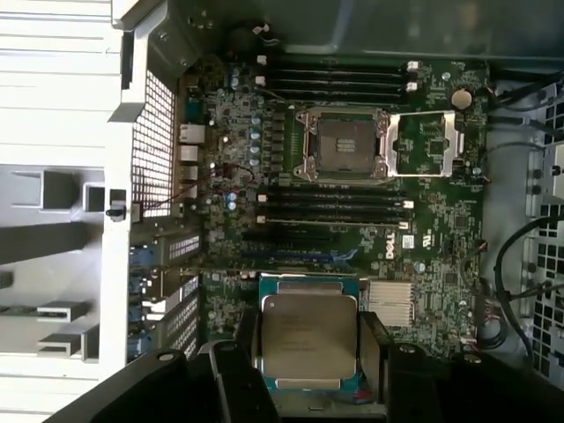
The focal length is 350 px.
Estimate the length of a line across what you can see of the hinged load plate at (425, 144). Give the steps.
Physical span ≈ 7.4 cm
Edge pixels: (381, 144), (463, 144)
Span in the image = 463 - 381 = 82 px
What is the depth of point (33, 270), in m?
0.38
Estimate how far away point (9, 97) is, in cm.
37.8
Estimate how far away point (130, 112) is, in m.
0.22
